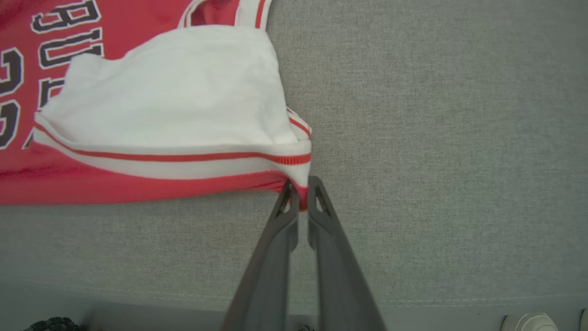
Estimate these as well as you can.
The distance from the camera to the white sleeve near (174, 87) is 128 mm.
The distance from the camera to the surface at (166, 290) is 163 mm.
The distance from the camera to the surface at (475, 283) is 148 mm.
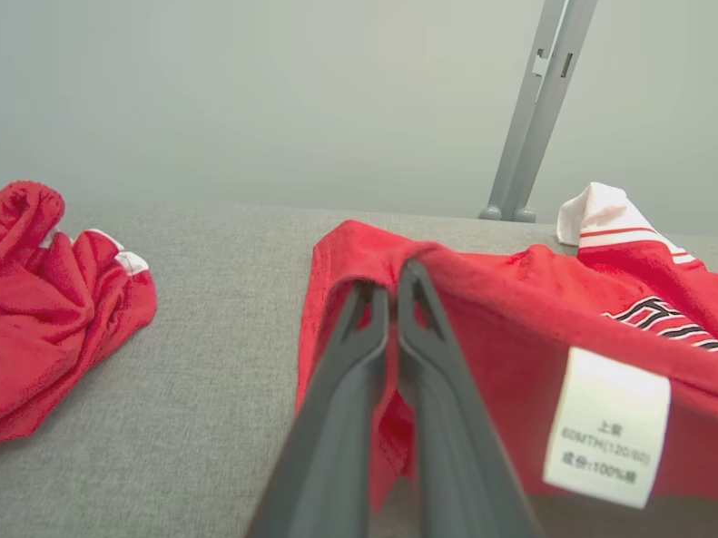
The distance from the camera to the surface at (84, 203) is 413 mm.
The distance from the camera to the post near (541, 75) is 651 mm.
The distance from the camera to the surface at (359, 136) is 684 mm.
